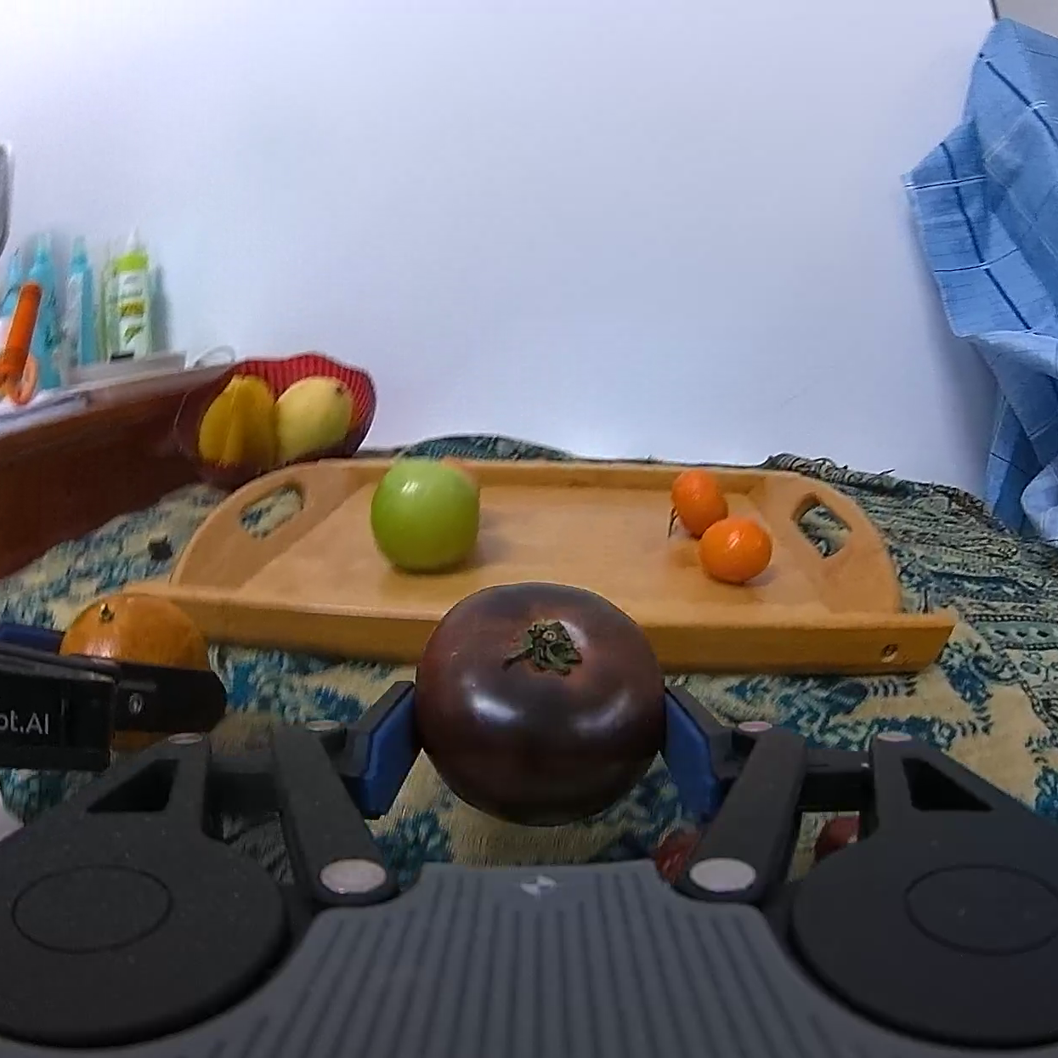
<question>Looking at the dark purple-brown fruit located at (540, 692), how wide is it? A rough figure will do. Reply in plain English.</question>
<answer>A gripper closing on the dark purple-brown fruit located at (540, 692) needs an opening of about 5 centimetres.</answer>
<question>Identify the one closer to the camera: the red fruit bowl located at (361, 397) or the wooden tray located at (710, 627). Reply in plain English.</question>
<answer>Depth-wise, of the red fruit bowl located at (361, 397) and the wooden tray located at (710, 627), the nearer is the wooden tray.</answer>
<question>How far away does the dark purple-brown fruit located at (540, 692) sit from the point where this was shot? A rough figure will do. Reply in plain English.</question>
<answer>The distance from the camera to the dark purple-brown fruit located at (540, 692) is 12 centimetres.</answer>
